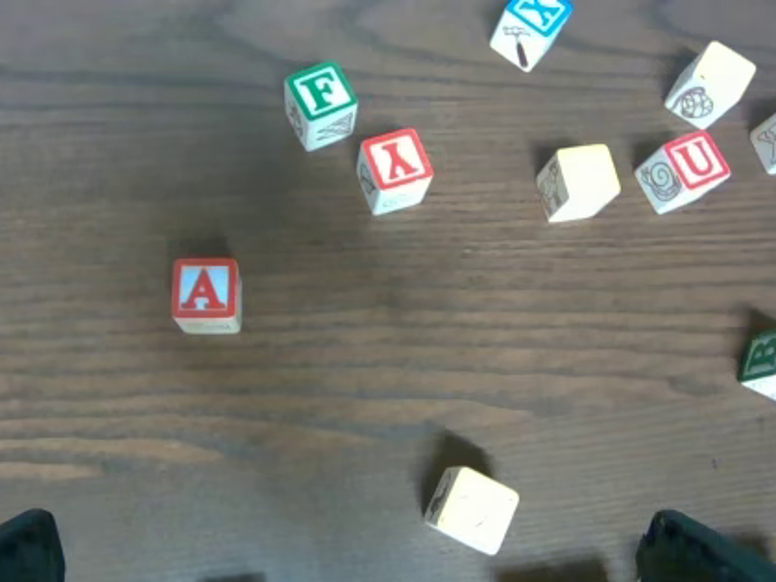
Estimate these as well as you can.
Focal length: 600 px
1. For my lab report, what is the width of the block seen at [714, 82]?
3.4 centimetres
